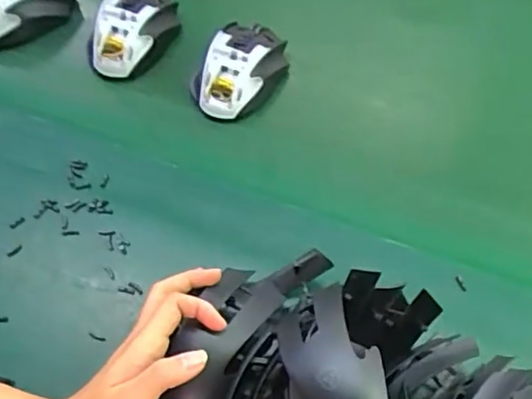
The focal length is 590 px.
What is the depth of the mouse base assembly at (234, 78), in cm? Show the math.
Edge pixels: (236, 21), (236, 121)
True size ≈ 9.7 cm
Size in the image = 121 - 21 = 100 px
Depth = focal length × true size / size in the image = 590 × 9.7 / 100 = 57.2 cm
